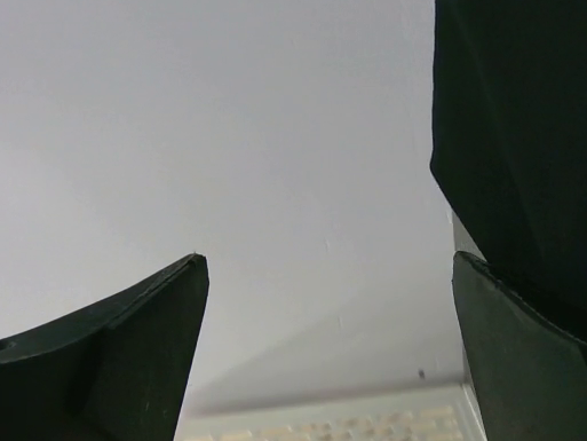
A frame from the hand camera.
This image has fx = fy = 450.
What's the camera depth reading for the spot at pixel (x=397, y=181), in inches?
13.2

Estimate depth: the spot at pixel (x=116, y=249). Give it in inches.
14.5

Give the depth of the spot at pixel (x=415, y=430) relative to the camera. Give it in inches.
13.1

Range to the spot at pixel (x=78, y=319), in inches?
3.8

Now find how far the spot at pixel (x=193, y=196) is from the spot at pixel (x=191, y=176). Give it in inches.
0.6

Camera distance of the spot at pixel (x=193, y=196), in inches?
13.8

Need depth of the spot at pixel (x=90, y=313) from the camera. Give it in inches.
3.9

